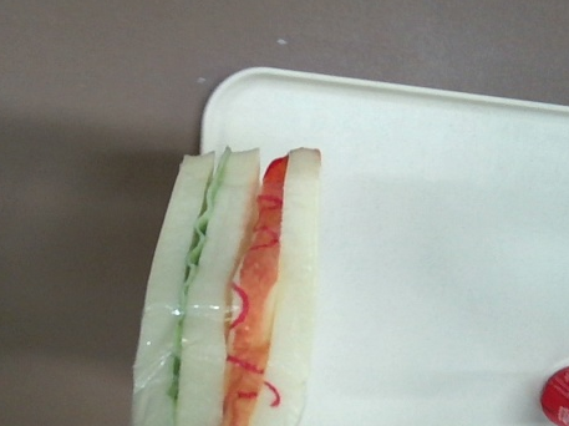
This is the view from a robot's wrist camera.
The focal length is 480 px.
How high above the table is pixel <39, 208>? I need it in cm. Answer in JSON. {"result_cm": 0.0}
